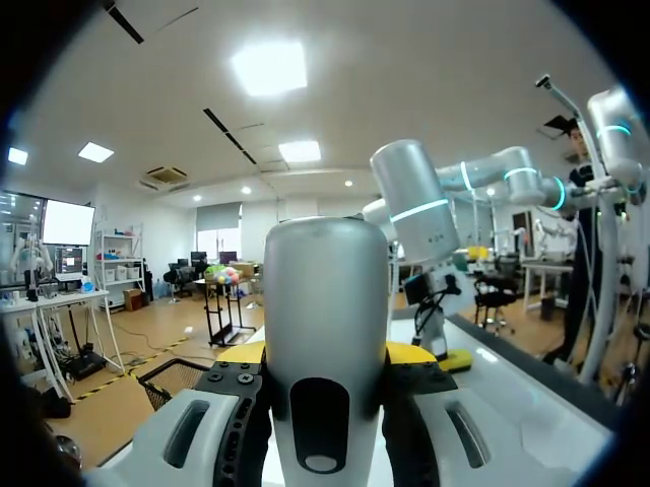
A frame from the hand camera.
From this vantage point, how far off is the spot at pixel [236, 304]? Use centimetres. It's roughly 361.0 centimetres from the lens.
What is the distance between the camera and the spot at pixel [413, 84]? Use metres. Its depth is about 1.581 metres.
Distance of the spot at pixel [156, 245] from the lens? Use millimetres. Close to 3971 millimetres.
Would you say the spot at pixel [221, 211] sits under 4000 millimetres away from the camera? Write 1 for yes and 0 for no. 0
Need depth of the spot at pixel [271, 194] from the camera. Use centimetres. Around 491.7 centimetres.
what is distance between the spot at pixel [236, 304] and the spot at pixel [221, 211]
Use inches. About 103.4 inches, straight-line.
